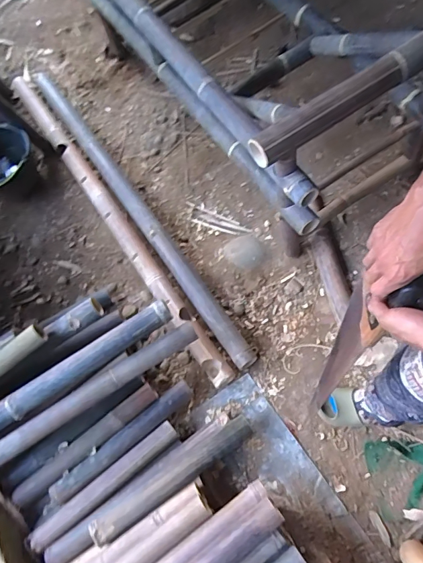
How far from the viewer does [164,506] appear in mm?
1049

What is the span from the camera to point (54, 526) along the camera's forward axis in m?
1.093

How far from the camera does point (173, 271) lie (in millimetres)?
1442

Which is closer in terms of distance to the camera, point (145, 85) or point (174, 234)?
point (174, 234)

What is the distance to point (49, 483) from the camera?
1152 mm

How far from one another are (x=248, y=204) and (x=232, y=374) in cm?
65.9

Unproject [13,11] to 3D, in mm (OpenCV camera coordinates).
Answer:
(-1049, -1432, 2162)

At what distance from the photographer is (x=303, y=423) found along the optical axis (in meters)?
1.220

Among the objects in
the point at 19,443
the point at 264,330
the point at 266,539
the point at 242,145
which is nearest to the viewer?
the point at 266,539

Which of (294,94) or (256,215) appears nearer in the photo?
(256,215)

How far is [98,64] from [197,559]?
6.566 ft

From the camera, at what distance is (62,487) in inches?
45.07

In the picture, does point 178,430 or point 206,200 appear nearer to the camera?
point 178,430

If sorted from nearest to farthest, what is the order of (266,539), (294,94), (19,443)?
(266,539)
(19,443)
(294,94)

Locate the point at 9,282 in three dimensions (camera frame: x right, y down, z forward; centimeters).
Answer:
(-75.7, 0.5, 152.8)

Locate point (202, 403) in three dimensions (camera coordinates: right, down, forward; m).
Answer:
(-0.029, 0.389, 1.296)

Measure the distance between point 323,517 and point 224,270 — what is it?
2.667 feet

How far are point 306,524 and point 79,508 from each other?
62.3 cm

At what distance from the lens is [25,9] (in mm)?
2172

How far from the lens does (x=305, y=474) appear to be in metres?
1.171

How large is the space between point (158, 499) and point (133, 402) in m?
0.276

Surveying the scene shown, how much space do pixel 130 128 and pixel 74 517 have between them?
145.8 cm

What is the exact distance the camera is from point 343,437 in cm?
119.5
